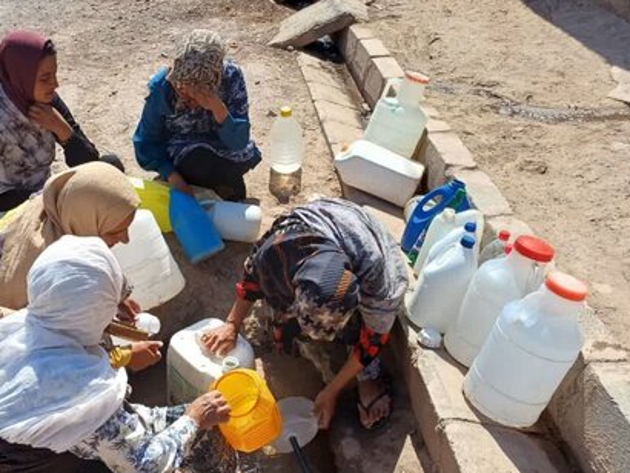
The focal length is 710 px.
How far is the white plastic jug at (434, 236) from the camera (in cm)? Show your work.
Edge pixels: (456, 214), (413, 268)
True span ~ 32.0 cm
Span in the image = sqrt((456 - 413)**2 + (268 - 214)**2) = 69 px
Distance from the camera = focal length * true span / span in the image = 710 * 32.0 / 69 = 329.3 cm
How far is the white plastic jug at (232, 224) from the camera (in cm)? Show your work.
Edge pixels: (206, 211), (262, 211)
True span ~ 29.0 cm
Span in the image = 262 - 206 = 56 px
Distance from the camera = focal length * true span / span in the image = 710 * 29.0 / 56 = 367.7 cm
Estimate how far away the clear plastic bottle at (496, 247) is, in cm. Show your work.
Edge pixels: (479, 264), (511, 233)
True span ~ 18.5 cm
Span in the image = sqrt((511 - 479)**2 + (264 - 233)**2) = 45 px
Distance from the camera = focal length * true span / span in the image = 710 * 18.5 / 45 = 291.9 cm
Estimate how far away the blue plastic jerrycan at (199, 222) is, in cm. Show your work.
Edge pixels: (173, 188), (209, 257)
True span ~ 39.9 cm
Span in the image = sqrt((209 - 173)**2 + (257 - 188)**2) = 78 px
Distance from the camera = focal length * true span / span in the image = 710 * 39.9 / 78 = 363.2 cm
